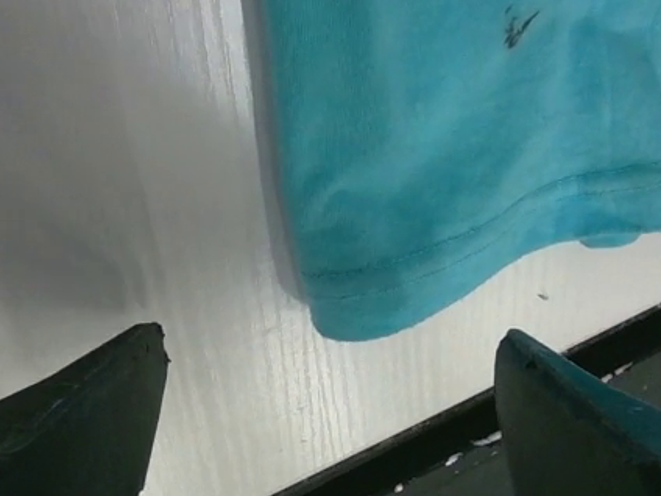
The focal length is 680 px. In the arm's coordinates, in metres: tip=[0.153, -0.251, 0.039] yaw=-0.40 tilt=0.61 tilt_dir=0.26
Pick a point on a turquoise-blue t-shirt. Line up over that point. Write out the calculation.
Turquoise-blue t-shirt: pixel (547, 44)
Spot straight below the gripper: (269, 287)
Offset right in the picture ≈ 0.077 m
Offset up in the picture ≈ 0.053 m
Picture right, in the arm's axes = (cos(yaw), sin(yaw)) = (cos(-0.40), sin(-0.40)) = (0.921, -0.389)
Picture up, in the arm's axes = (-sin(yaw), cos(yaw)) = (0.389, 0.921)
Move = offset right * picture right + offset up * picture up = 0.077 * (0.921, -0.389) + 0.053 * (0.389, 0.921) = (0.092, 0.019) m
New position = tip + move = (0.153, -0.251) + (0.092, 0.019) = (0.245, -0.232) m
Distance to move = sqrt(0.092^2 + 0.019^2) = 0.094 m
Lined up before the move (within 0.02 m)? 0.094 >= 0.02, so no
